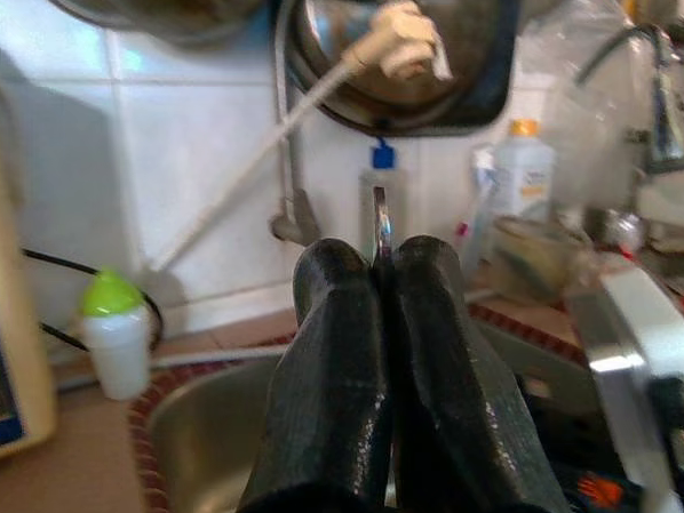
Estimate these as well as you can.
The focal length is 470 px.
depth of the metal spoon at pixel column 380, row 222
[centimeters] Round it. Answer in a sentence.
The distance from the camera to the metal spoon at pixel column 380, row 222 is 9 cm.
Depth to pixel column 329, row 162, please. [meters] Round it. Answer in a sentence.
The depth of pixel column 329, row 162 is 0.58 m.
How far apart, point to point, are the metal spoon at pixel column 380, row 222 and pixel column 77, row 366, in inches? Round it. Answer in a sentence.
The real-world distance between the metal spoon at pixel column 380, row 222 and pixel column 77, row 366 is approximately 18 in.
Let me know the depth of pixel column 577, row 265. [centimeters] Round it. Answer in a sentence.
Pixel column 577, row 265 lies at roughly 56 cm from the camera.
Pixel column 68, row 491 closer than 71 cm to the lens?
yes
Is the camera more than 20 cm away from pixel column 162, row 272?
yes
